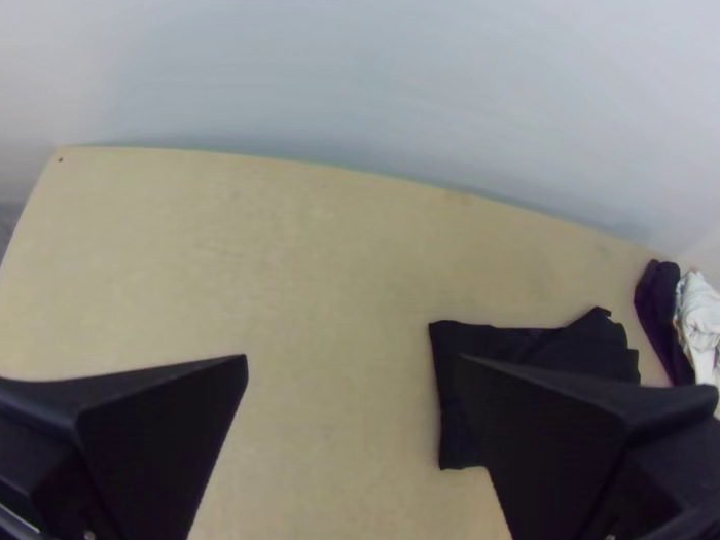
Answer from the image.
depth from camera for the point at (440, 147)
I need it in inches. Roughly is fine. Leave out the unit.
18

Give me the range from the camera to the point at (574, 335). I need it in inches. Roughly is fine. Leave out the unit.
16

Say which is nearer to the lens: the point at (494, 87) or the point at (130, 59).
point at (130, 59)

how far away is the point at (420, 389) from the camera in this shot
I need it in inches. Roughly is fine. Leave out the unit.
14

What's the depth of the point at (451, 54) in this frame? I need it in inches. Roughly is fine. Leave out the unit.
13

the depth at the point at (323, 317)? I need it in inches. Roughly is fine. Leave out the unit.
14

